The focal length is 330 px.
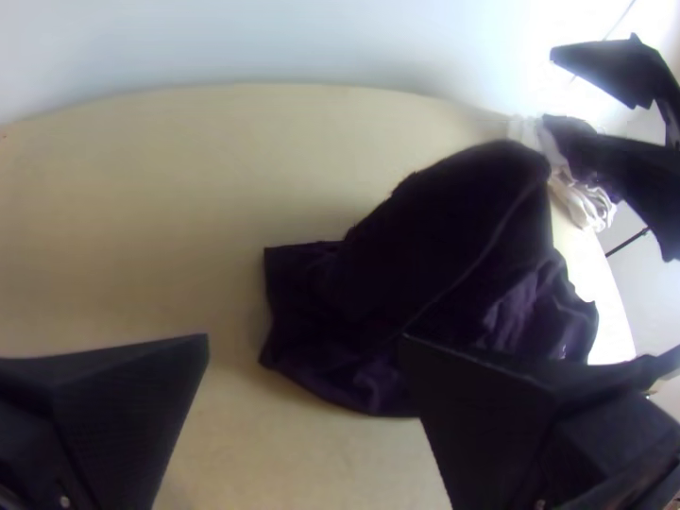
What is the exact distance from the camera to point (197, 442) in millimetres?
235

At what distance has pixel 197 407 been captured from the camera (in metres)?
0.250

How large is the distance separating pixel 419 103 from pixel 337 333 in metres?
0.495

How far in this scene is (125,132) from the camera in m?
0.345

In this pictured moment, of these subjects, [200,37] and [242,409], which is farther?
[200,37]

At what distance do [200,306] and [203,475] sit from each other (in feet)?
0.538

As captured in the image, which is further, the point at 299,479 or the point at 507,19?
the point at 507,19

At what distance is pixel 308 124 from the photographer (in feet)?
1.472

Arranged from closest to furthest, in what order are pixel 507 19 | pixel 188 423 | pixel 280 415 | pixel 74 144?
1. pixel 188 423
2. pixel 280 415
3. pixel 74 144
4. pixel 507 19

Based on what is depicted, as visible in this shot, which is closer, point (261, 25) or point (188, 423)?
point (188, 423)

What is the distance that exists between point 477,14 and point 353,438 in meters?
0.821

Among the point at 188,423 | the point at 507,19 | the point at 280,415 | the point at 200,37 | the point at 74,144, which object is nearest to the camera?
the point at 188,423

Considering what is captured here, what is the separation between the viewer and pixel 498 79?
0.757m

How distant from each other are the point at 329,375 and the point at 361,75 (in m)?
0.618

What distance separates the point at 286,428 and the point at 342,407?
0.058 metres

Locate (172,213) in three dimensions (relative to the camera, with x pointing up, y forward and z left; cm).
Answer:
(4.6, 32.1, 18.2)

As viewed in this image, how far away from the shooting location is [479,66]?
0.697m

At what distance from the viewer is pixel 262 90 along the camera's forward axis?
0.455m

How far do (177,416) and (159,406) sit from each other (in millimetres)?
12

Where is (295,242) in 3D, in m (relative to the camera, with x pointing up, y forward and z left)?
(0.014, 0.356, 0.049)

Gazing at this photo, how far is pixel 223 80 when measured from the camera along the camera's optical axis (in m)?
0.533

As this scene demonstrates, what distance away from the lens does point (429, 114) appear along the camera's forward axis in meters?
0.573

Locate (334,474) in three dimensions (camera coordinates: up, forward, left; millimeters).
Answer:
(-209, 261, -1)
